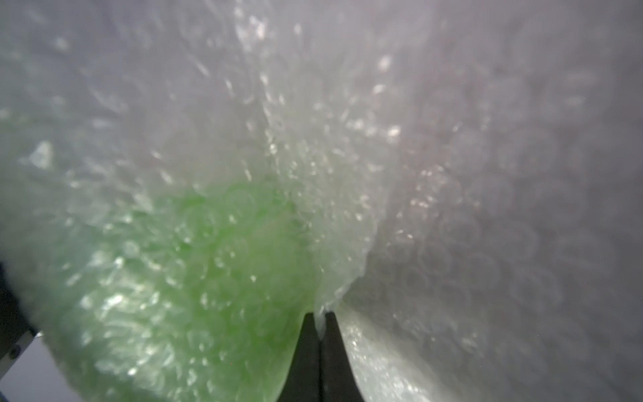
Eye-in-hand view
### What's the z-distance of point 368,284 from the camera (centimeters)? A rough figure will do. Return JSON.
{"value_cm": 10}

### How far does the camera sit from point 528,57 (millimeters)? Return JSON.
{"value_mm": 45}

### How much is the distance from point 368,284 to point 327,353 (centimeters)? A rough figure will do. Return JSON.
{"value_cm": 3}

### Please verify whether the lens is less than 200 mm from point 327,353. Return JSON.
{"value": true}

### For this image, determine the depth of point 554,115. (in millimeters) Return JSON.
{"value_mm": 45}

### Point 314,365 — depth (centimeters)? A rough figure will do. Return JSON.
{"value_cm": 7}

